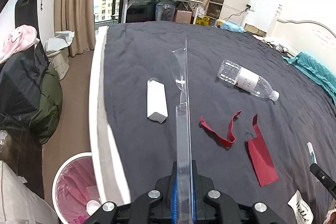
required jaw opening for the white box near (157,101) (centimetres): 4.1
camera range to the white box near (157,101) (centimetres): 28.6
